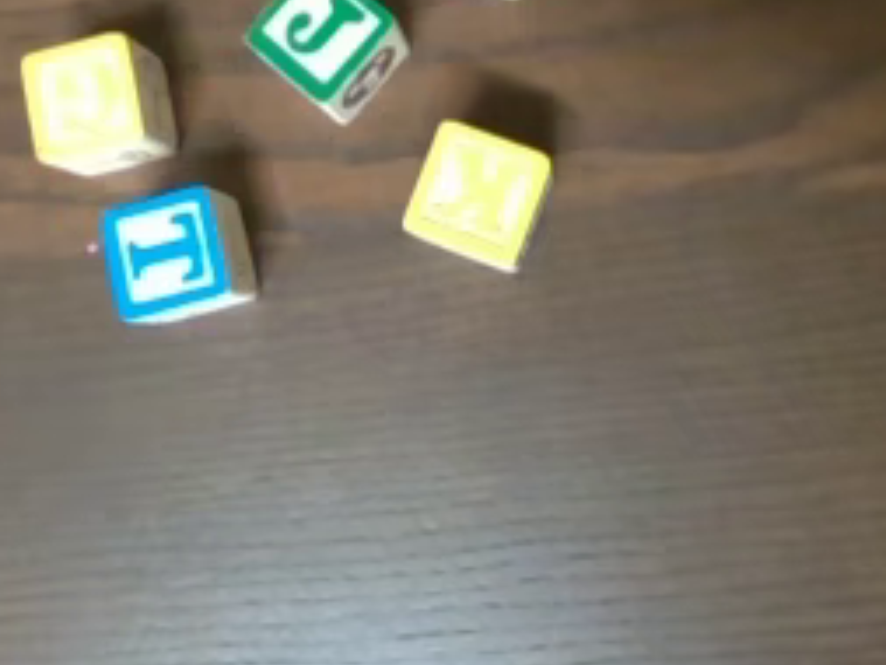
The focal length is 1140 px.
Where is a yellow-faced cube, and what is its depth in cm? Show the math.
Location: (485, 183)
Opposite edges: (420, 174), (538, 218)
Span in the image = √((538 - 420)² + (218 - 174)²) = 126 px
Physical span ≈ 3.2 cm
Distance = focal length · physical span / span in the image = 1140 · 3.2 / 126 = 29.0 cm
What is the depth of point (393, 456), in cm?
31.1
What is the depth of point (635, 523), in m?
0.302
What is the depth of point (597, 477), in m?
0.304
